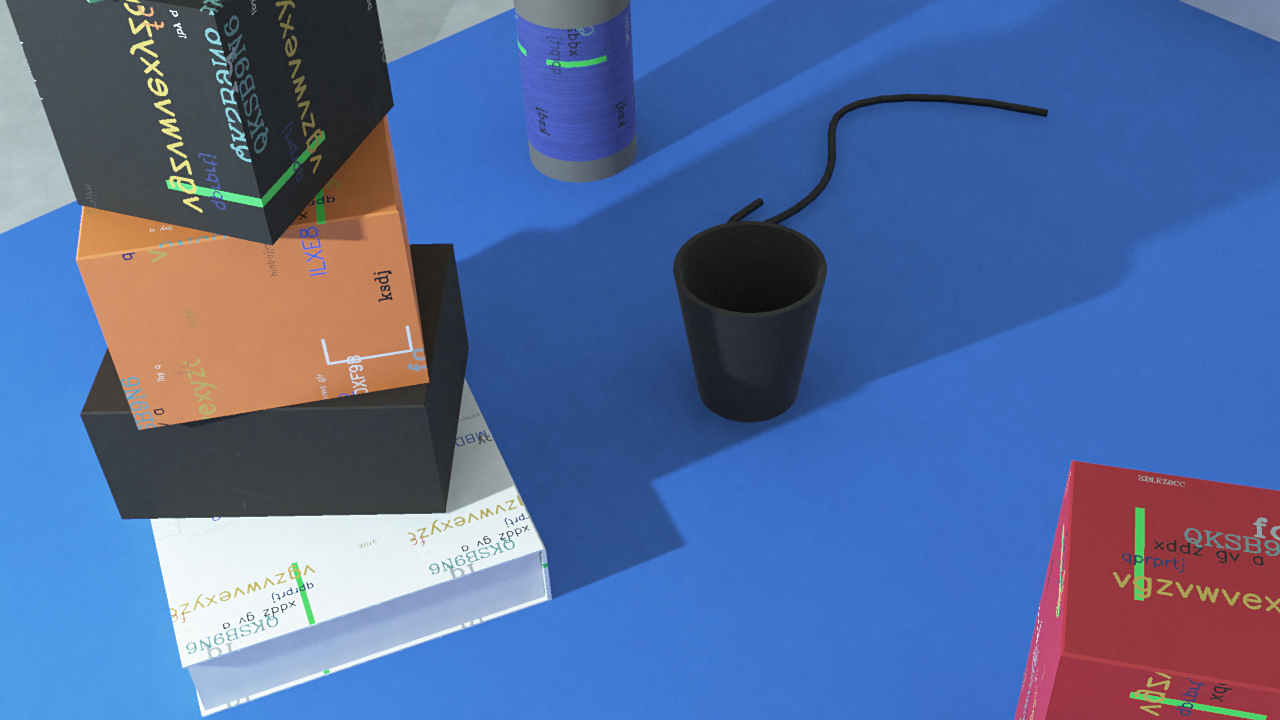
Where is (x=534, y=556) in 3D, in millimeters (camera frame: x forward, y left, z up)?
(642, 45, -84)

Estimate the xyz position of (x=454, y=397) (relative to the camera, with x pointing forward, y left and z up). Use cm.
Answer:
(68.6, 8.4, -1.7)

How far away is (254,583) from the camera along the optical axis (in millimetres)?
630

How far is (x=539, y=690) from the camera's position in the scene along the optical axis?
626mm

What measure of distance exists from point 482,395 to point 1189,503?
15.94 inches

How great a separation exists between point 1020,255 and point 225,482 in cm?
44.0

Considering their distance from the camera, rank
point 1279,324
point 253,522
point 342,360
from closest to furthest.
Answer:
point 342,360, point 253,522, point 1279,324

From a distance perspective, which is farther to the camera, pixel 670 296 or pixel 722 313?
pixel 670 296

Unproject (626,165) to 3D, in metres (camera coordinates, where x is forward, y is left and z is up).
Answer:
(0.900, 0.008, 0.116)

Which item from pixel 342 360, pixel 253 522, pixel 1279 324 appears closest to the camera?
pixel 342 360

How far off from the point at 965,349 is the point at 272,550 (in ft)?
1.174

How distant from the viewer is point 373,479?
64.0 cm

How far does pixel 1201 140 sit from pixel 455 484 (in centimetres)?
51.2

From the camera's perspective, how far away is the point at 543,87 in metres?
0.855

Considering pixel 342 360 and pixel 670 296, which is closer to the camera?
pixel 342 360

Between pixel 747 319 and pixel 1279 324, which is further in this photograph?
pixel 1279 324

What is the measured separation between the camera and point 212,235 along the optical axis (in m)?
0.554

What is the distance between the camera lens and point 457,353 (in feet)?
2.287

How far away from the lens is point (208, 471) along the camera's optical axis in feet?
2.091

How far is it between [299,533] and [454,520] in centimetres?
6.7

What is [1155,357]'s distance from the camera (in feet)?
2.497

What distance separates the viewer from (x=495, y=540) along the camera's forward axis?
64.2 cm

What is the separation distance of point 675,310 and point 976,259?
0.169 metres
